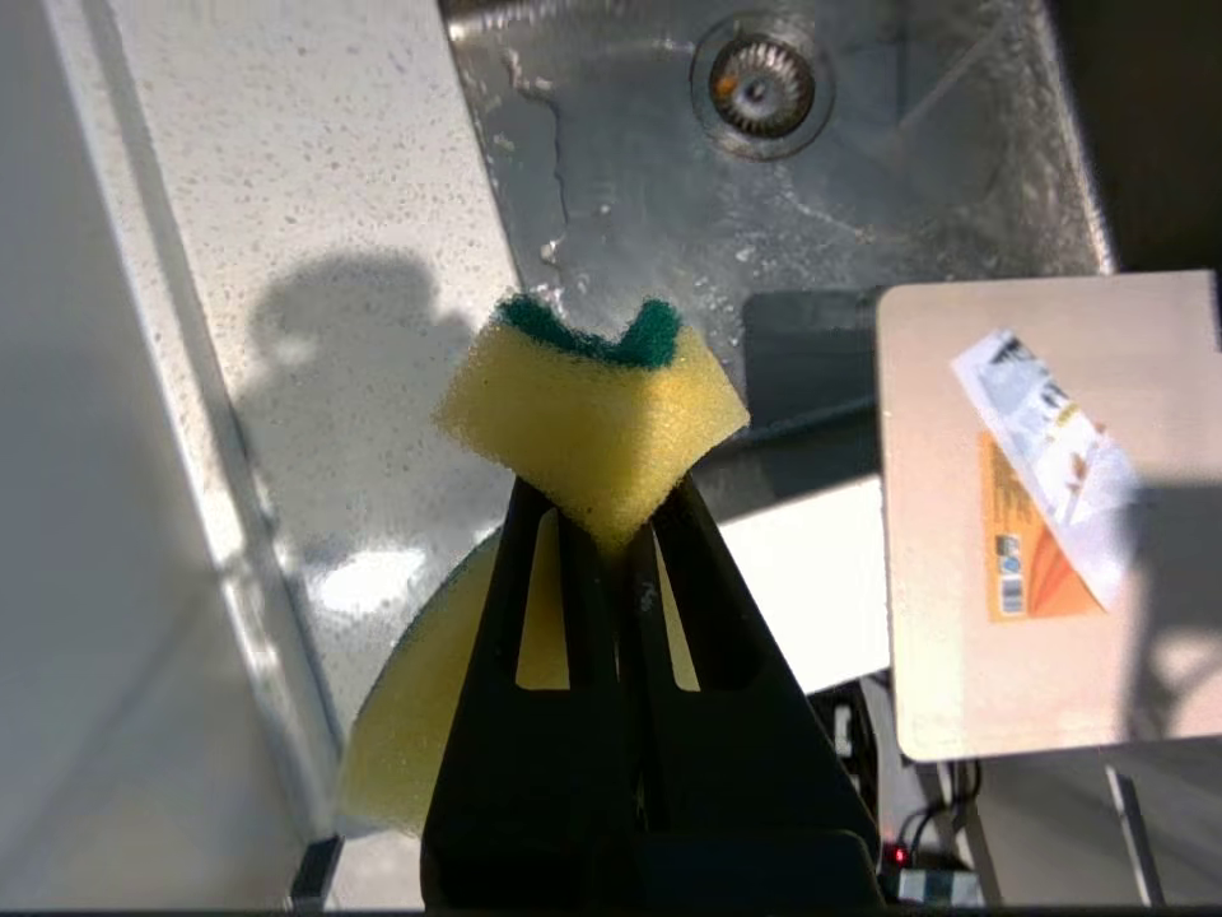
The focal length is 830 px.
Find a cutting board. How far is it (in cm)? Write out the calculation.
Pixel: (1180, 600)
Opposite edges: (1108, 278), (1131, 740)
Span in pixels = √((1131 − 1108)² + (740 − 278)²) = 463 px
Actual span ≈ 24.6 cm
Depth = focal length × actual span / span in pixels = 830 × 24.6 / 463 = 44.1 cm
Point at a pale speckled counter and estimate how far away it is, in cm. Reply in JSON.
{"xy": [326, 191], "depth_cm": 39.7}
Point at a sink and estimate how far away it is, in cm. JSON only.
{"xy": [999, 191], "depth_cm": 65.8}
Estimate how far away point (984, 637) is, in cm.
42.7
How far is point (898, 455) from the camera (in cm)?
42.2
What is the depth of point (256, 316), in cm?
39.4
